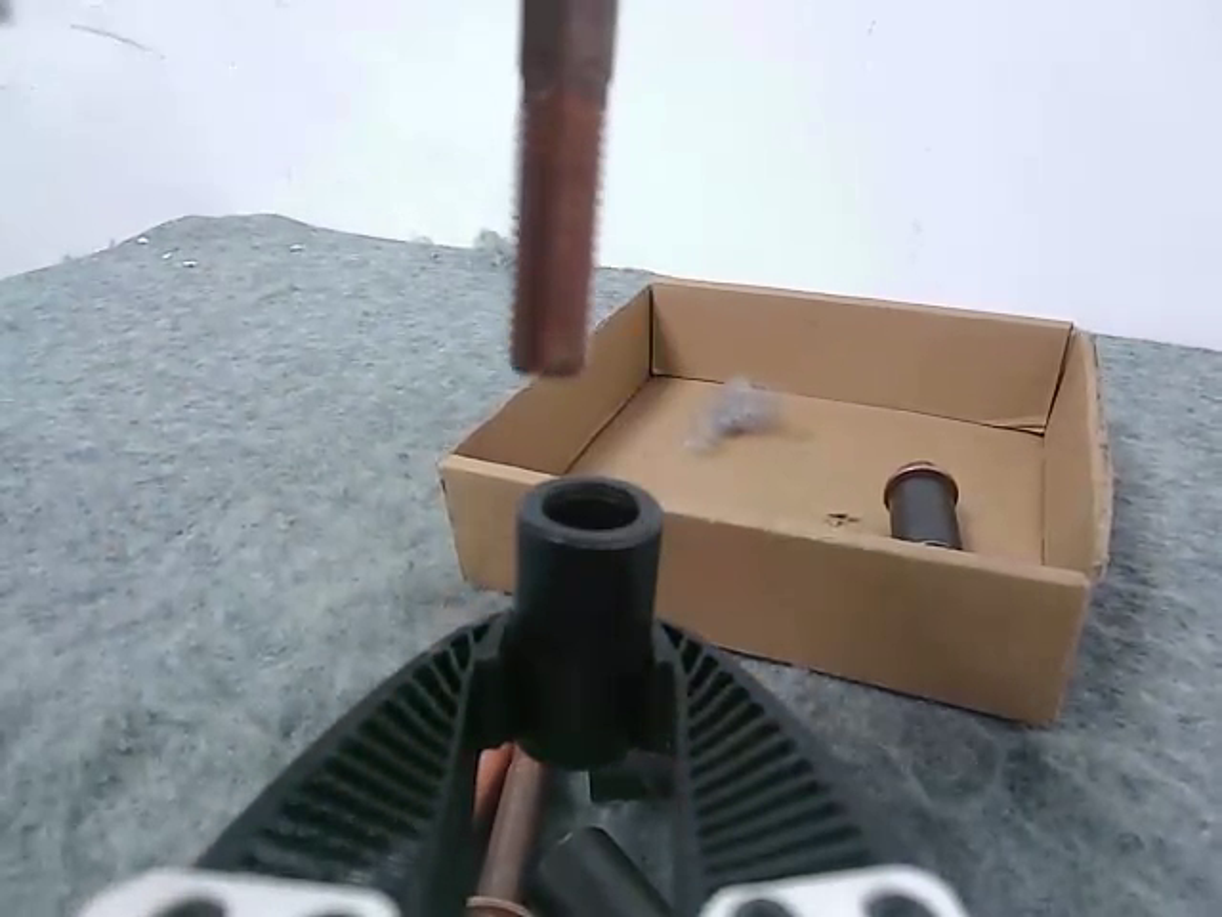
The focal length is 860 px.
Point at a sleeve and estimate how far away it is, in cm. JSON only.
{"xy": [587, 602], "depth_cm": 10.7}
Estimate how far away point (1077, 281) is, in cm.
37.5
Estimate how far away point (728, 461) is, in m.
0.30
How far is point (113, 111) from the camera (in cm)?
65.2
